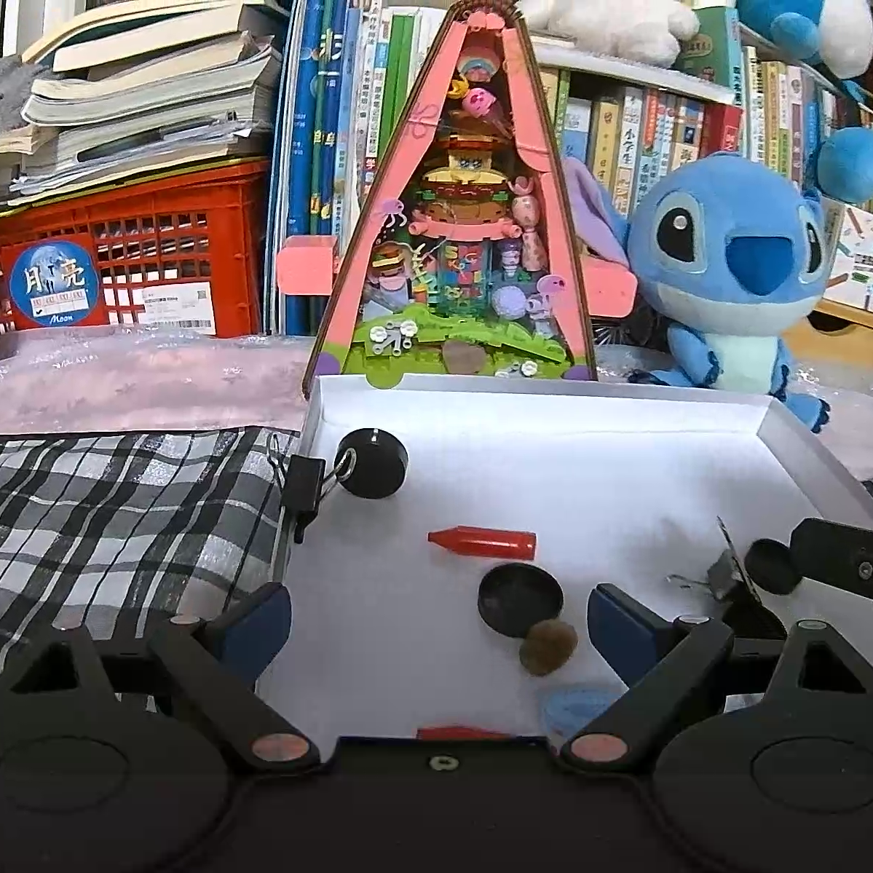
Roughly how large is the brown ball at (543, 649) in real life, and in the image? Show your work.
Actual span ≈ 2.3 cm
Opposite edges: (524, 669), (569, 624)
Apparent span = √((569 - 524)² + (669 - 624)²) = 64 px
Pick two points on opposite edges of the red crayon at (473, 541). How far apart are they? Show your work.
Actual span ≈ 4.7 cm
Opposite edges: (427, 537), (536, 547)
Apparent span = √((536 - 427)² + (547 - 537)²) = 109 px
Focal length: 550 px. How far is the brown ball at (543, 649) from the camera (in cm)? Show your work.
Distance = focal length × actual span / apparent span = 550 × 2.3 / 64 = 19.8 cm
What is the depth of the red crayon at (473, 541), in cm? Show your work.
Distance = focal length × actual span / apparent span = 550 × 4.7 / 109 = 23.7 cm
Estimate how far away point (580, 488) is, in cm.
27.1
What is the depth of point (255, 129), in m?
0.306
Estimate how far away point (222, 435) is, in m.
0.287
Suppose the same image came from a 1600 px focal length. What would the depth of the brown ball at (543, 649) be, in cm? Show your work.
Distance = focal length × actual span / apparent span = 1600 × 2.3 / 64 = 57.5 cm
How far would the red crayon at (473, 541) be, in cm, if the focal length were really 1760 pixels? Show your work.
Distance = focal length × actual span / apparent span = 1760 × 4.7 / 109 = 75.9 cm
